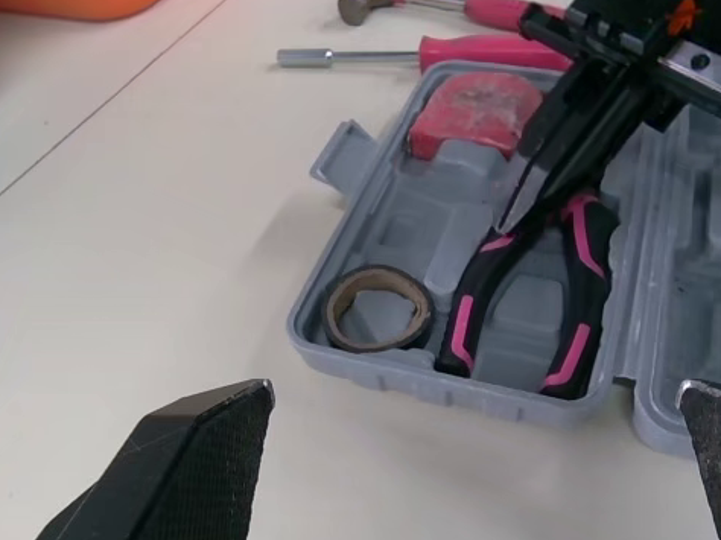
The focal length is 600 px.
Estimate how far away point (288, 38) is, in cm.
38.5
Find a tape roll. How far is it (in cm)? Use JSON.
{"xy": [368, 277], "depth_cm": 24.2}
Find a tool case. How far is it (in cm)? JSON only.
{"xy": [714, 300], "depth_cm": 23.3}
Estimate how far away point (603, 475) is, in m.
0.202
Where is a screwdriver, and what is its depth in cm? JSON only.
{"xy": [479, 49], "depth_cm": 33.8}
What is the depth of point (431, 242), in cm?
26.2
